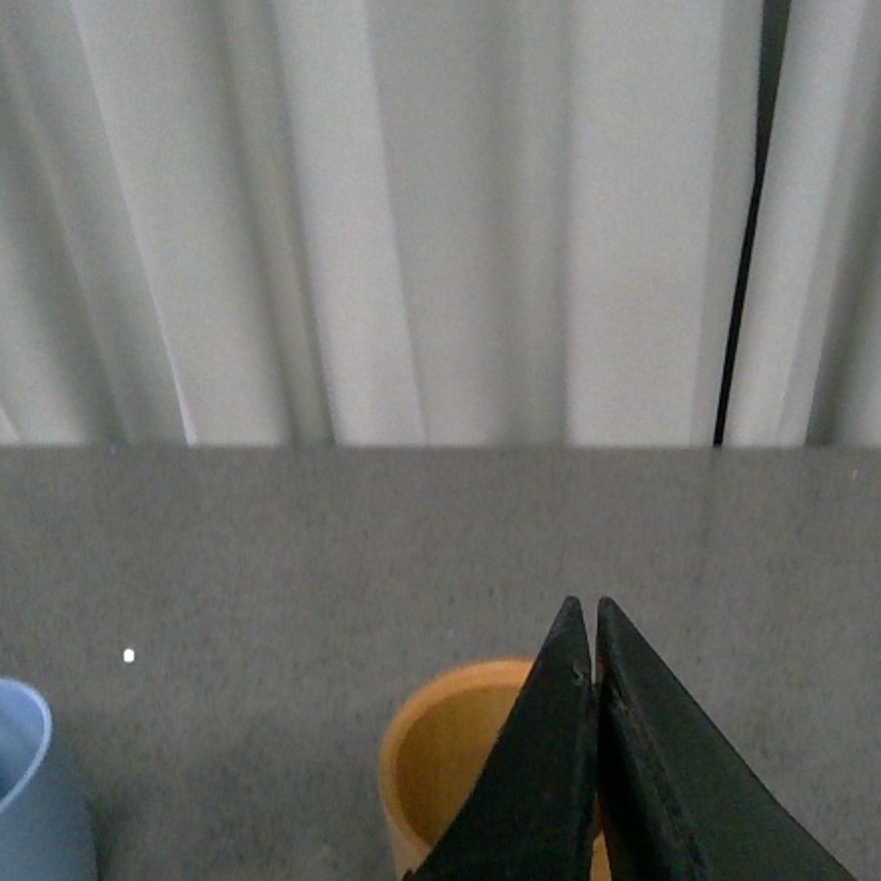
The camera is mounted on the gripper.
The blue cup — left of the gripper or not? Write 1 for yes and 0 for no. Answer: 1
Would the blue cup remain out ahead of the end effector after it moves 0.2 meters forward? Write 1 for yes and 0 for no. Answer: 0
